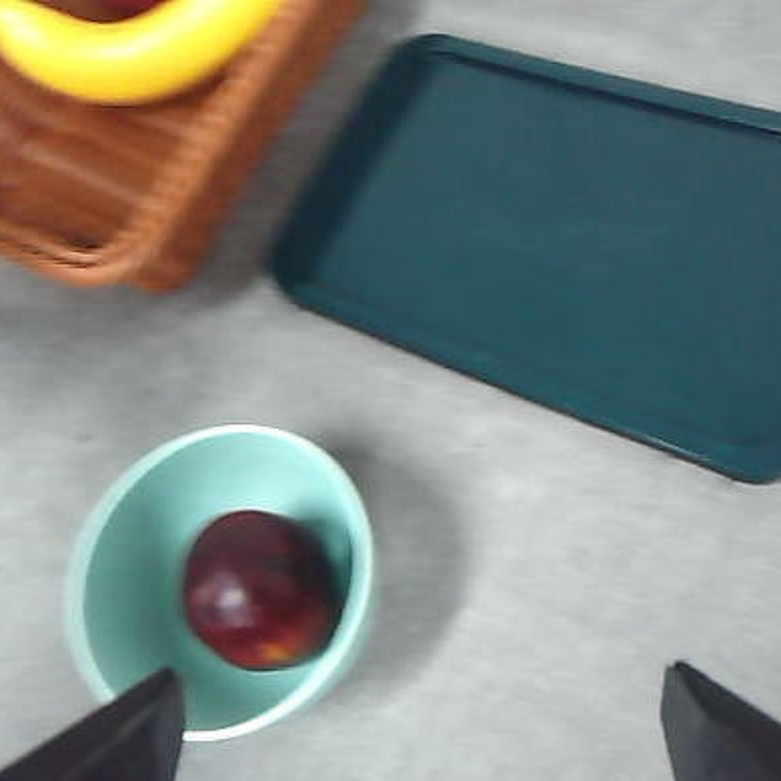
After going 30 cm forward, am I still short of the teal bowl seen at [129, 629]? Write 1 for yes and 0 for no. 0
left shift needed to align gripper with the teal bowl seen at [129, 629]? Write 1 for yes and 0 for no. 1
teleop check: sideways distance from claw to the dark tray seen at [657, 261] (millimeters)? Right by 102 mm.
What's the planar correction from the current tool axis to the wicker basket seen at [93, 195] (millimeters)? Left by 176 mm; up by 38 mm.
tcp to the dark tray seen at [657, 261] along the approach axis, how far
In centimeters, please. 29.5 cm.
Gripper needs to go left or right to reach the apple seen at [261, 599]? Left.
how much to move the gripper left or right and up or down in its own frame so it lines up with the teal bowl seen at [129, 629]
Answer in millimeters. Left by 116 mm; down by 113 mm.
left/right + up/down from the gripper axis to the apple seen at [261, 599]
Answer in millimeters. Left by 59 mm; down by 89 mm.
